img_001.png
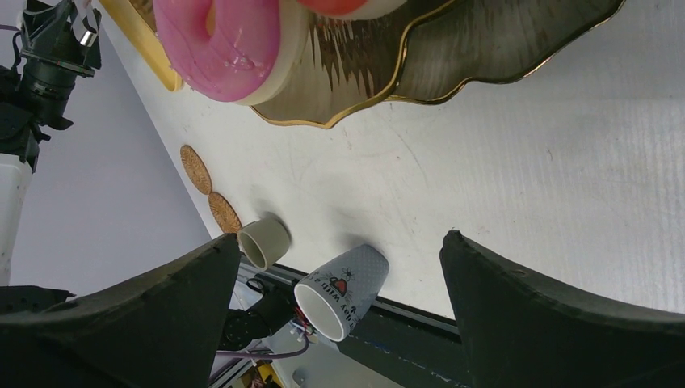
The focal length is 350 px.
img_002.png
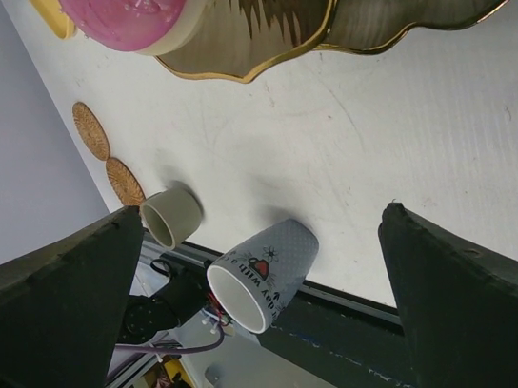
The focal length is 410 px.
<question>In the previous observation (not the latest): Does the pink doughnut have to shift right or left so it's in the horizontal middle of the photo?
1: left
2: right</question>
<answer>2</answer>
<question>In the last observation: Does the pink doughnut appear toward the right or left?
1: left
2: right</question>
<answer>1</answer>
